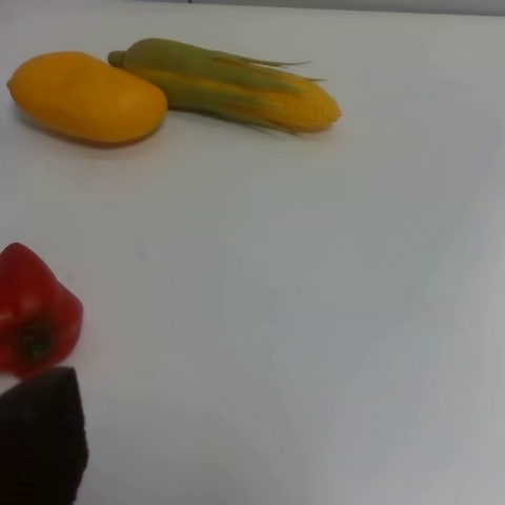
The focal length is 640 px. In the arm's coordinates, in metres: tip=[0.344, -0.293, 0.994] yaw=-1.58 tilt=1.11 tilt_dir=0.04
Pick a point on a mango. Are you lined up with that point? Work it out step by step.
Mango: pixel (87, 97)
Going straight down, the gripper lands: below the picture
Gap right in the picture ≈ -0.187 m
Gap up in the picture ≈ 0.334 m
Picture right, in the arm's axes = (cos(yaw), sin(yaw)) = (cos(-1.58), sin(-1.58)) = (-0.009, -1.000)
Picture up, in the arm's axes = (-sin(yaw), cos(yaw)) = (1.000, -0.009)
Move = gap right × picture right + gap up × picture up = -0.187 × (-0.009, -1.000) + 0.334 × (1.000, -0.009) = (0.336, 0.184) m
Target = tip + move = (0.344, -0.293) + (0.336, 0.184) = (0.680, -0.109) m
Length of the move = √(0.336² + 0.184²) = 0.383 m
Lined up (within 0.02 m)? 0.383 ≥ 0.02, so no
